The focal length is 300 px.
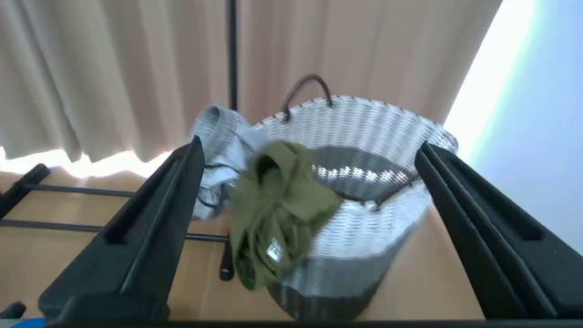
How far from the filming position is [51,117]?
3.191ft

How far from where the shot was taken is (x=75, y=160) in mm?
1066

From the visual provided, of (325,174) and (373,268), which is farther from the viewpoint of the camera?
(325,174)

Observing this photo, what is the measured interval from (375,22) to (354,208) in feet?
2.434

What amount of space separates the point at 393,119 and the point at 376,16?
40.9 cm

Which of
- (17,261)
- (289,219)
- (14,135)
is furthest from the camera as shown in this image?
(14,135)

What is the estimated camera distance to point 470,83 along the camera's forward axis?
3.098 feet

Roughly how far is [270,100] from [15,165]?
915 mm

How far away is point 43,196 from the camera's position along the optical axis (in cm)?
93.9

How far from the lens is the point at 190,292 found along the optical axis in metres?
0.763

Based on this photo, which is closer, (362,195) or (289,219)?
(289,219)

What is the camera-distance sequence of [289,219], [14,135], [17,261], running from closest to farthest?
[289,219] < [17,261] < [14,135]

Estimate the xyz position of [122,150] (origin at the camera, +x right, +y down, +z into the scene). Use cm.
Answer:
(-61.9, -5.2, 109.4)

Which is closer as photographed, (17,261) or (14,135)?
(17,261)

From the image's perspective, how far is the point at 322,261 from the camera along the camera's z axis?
0.502 m

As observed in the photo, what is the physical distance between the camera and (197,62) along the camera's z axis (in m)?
0.924

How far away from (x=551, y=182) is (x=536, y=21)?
416mm

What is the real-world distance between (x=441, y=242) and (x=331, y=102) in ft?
2.007

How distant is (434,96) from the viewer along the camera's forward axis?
3.325ft

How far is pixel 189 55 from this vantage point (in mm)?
906

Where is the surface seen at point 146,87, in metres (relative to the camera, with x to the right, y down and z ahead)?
(-0.460, -0.247, 0.948)

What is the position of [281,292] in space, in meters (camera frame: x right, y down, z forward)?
(-0.020, 0.295, 0.684)

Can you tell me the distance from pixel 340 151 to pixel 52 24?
2.792 ft
